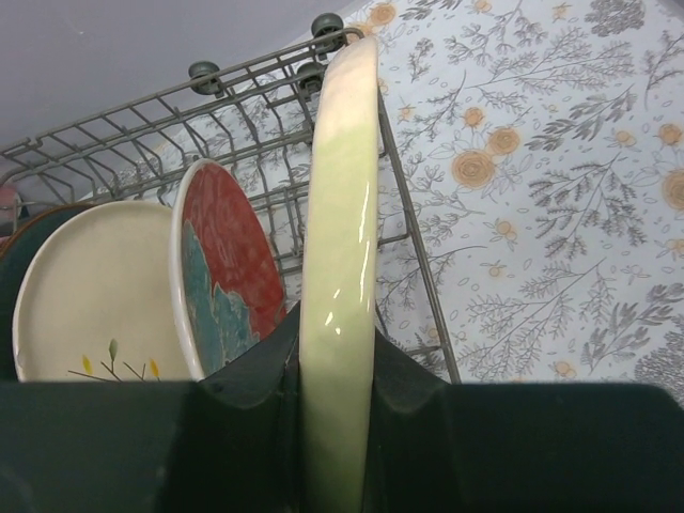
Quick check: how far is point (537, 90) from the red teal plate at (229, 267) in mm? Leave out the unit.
341

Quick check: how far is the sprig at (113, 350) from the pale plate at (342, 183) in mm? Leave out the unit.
252

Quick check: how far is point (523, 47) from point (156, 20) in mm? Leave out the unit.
363

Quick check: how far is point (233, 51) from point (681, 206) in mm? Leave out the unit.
466

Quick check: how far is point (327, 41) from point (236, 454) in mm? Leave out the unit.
374

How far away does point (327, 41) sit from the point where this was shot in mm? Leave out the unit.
359

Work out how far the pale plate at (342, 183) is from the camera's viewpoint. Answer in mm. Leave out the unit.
88

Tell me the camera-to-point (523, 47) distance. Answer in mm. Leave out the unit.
422

